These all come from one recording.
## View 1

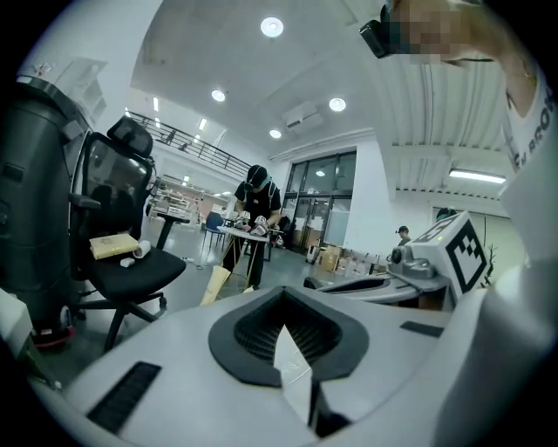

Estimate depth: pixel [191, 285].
106 cm
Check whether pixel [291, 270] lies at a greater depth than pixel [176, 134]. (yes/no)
No
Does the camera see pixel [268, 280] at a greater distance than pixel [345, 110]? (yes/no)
No
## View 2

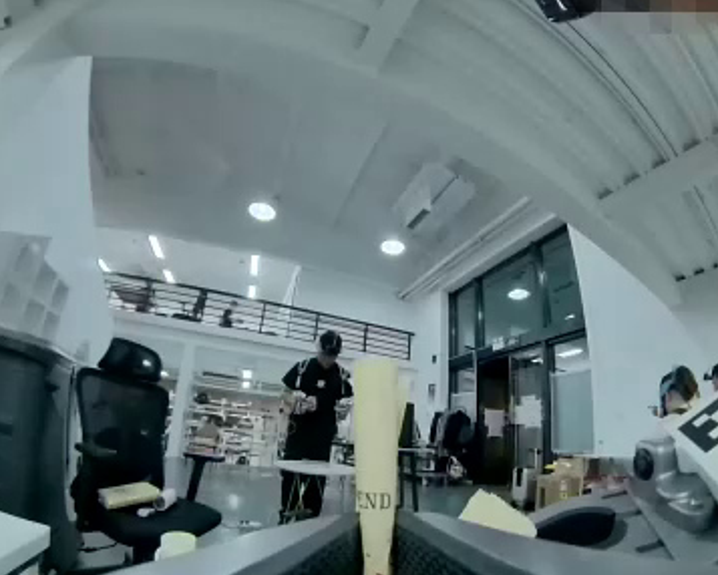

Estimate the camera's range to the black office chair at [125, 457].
97 cm
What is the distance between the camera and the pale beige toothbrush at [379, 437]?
9 cm
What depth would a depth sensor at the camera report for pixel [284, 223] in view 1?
495 cm
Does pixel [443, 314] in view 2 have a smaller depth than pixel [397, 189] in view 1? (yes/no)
No
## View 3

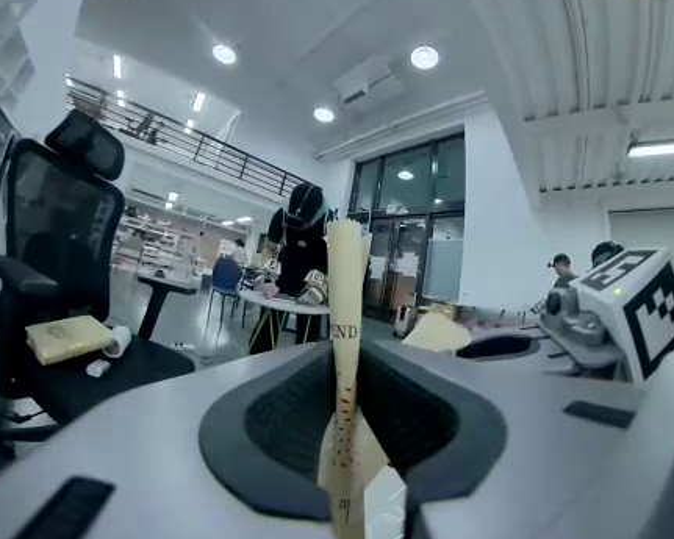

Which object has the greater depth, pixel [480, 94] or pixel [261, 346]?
Pixel [480, 94]
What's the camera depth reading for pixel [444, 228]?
401 cm
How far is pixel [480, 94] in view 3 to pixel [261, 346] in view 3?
487 cm
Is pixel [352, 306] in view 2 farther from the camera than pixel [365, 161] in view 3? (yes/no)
Yes
